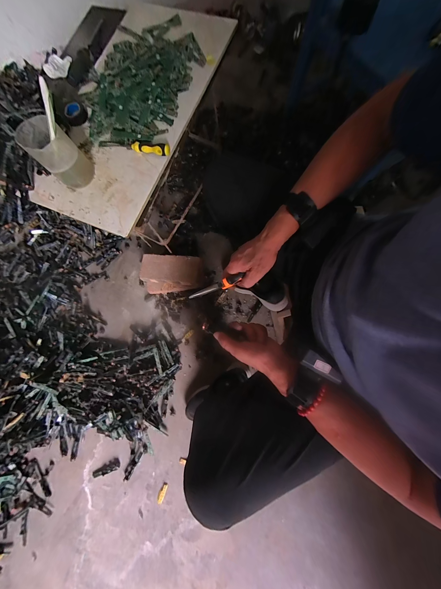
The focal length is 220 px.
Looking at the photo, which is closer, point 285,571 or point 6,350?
point 285,571

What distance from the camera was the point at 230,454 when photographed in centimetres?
30.6

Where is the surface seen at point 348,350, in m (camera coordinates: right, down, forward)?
(0.182, 0.079, 0.308)

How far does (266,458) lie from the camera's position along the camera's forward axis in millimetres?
301

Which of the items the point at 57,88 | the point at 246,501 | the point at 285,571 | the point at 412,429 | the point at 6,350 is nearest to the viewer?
the point at 412,429

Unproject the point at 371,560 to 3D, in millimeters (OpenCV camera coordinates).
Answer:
(444, 782, 638)

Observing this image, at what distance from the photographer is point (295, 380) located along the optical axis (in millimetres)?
332

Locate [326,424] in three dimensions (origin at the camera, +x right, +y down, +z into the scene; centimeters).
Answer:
(15.3, 18.7, 31.2)

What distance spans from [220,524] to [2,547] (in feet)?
3.050

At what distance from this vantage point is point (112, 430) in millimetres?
716

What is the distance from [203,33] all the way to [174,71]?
0.124 m

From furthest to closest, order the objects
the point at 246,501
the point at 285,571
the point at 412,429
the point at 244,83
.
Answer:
the point at 244,83, the point at 285,571, the point at 246,501, the point at 412,429

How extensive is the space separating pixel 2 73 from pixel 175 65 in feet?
3.475

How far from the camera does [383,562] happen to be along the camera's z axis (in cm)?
63.3

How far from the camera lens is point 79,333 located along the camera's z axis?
81.0 cm

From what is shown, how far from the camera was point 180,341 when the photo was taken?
31.78 inches

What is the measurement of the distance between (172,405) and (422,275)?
0.775m

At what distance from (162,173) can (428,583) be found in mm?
1318

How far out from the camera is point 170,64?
468mm

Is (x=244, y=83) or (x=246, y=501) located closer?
(x=246, y=501)

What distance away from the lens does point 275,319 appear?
77.5 centimetres

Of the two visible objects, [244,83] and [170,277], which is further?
[244,83]

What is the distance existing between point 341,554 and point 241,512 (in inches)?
27.02
